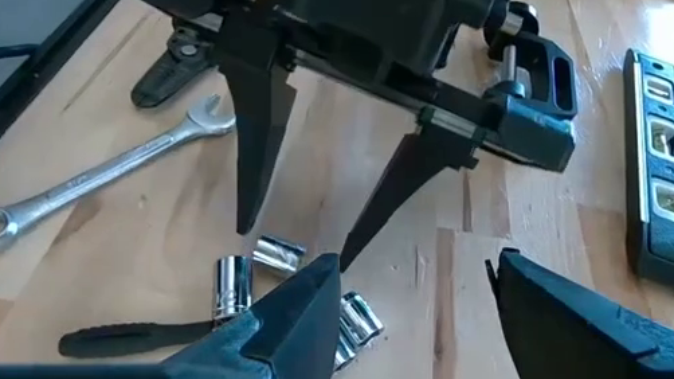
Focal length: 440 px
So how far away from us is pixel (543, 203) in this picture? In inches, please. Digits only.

9.7

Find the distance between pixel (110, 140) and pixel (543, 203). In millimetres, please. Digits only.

246

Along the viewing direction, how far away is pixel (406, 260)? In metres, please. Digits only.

0.218

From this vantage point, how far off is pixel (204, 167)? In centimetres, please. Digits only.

24.1

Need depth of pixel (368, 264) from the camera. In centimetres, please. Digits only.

21.4

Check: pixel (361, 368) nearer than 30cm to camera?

Yep

